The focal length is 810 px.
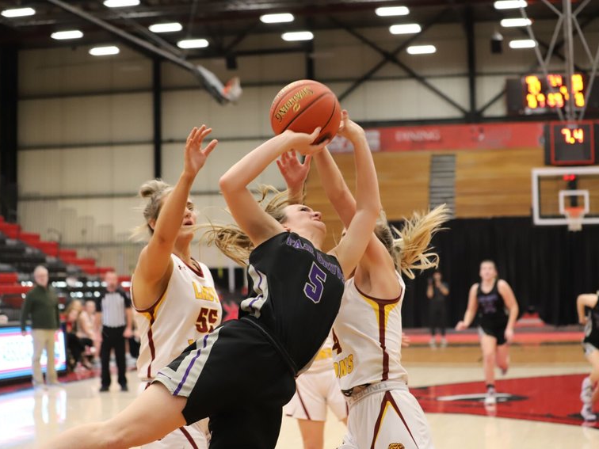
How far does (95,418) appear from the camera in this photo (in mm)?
9054

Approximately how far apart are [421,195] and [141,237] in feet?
60.6

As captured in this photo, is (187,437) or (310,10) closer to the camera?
(187,437)

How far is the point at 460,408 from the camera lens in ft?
30.3

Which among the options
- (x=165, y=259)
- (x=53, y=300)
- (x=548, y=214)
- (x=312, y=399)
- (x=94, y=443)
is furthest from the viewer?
(x=548, y=214)

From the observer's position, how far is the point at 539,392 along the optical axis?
10.4 m

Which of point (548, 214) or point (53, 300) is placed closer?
point (53, 300)

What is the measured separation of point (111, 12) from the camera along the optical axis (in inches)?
848

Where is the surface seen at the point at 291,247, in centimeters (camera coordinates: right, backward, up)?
(-3, -283, -8)

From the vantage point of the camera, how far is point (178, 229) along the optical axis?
329 centimetres

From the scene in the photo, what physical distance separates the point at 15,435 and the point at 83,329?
7435mm

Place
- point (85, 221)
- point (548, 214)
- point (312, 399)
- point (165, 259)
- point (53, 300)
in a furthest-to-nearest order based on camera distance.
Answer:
point (85, 221), point (548, 214), point (53, 300), point (312, 399), point (165, 259)

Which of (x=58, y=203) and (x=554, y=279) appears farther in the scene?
(x=58, y=203)

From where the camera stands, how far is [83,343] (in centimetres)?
1545

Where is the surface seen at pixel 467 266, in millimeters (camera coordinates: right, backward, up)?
(4430, -21364, -1105)

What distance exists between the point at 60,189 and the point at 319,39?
936cm

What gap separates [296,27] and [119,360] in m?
15.2

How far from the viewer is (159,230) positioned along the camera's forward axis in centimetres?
330

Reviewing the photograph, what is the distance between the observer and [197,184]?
24578 mm

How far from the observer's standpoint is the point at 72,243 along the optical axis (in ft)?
81.3

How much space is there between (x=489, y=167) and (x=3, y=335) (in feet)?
47.3

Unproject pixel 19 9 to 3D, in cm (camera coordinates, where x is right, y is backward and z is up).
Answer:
(-728, -2121, 560)

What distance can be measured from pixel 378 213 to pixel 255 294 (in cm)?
76
